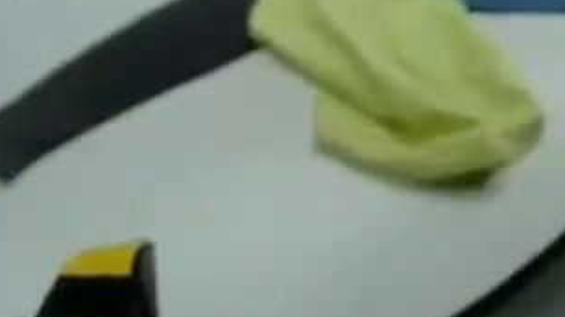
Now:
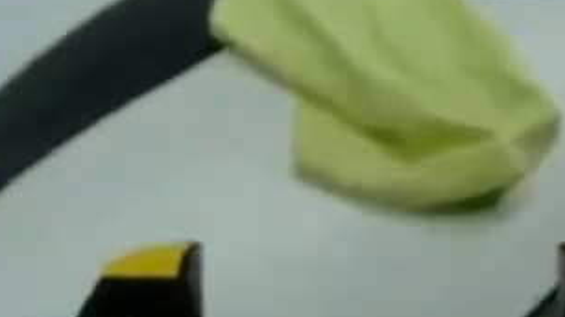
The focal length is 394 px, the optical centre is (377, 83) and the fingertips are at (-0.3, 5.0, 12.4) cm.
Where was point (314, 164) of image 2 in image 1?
[333, 143]
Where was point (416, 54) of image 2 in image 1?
[423, 62]
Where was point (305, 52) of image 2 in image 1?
[329, 54]
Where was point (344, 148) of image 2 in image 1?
[358, 132]
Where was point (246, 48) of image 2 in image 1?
[279, 48]
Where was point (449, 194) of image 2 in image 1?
[446, 170]
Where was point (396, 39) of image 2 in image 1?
[407, 49]
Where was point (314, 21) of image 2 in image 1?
[338, 30]
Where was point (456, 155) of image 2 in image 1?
[452, 141]
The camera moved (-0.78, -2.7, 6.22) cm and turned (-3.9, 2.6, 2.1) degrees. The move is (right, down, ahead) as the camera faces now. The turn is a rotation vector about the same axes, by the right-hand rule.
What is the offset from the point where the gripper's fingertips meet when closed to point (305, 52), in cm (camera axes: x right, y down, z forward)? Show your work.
In image 1: (329, 54)
Lens distortion: small
Without the rotation = (329, 54) rotated by (3.9, -2.6, -2.1) degrees = (309, 29)
Disparity in y = 29 - 52 = -23 px
Pixels from centre = 29 - 83 = -54 px
Depth = (focal length · move down - pixels from centre · move ahead) / disparity = (394 · (-2.7) - (-54) · 6.22) / (-23) = (-1063.8 - (-335.88)) / (-23) = -727.92 / (-23) = 31.6 cm
Right of the camera = (x - centre x) · depth / focal length = (305 - 377) · 31.6 / 394 = -5.8 cm
Down from the camera = (y - centre y) · depth / focal length = (52 - 83) · 31.6 / 394 = -2.5 cm
From the fingertips = (right, down, depth) - fingertips = (-5.8, -2.5, 31.6) - (-0.3, 5.0, 12.4) = (-5.5, -7.5, 19.2) cm
Is that point where the fingertips would close? no
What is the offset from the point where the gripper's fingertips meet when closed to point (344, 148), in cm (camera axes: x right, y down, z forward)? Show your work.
In image 1: (358, 132)
Lens distortion: small
Without the rotation = (358, 132) rotated by (3.9, -2.6, -2.1) degrees = (342, 106)
Disparity in y = 106 - 148 = -42 px
Pixels from centre = 106 - 83 = 23 px
Depth = (focal length · move down - pixels from centre · move ahead) / disparity = (394 · (-2.7) - 23 · 6.22) / (-42) = (-1063.8 - 143.06) / (-42) = -1206.86 / (-42) = 28.7 cm
Right of the camera = (x - centre x) · depth / focal length = (344 - 377) · 28.7 / 394 = -2.4 cm
Down from the camera = (y - centre y) · depth / focal length = (148 - 83) · 28.7 / 394 = 4.7 cm
From the fingertips = (right, down, depth) - fingertips = (-2.4, 4.7, 28.7) - (-0.3, 5.0, 12.4) = (-2.1, -0.3, 16.3) cm
Is that point where the fingertips would close? no
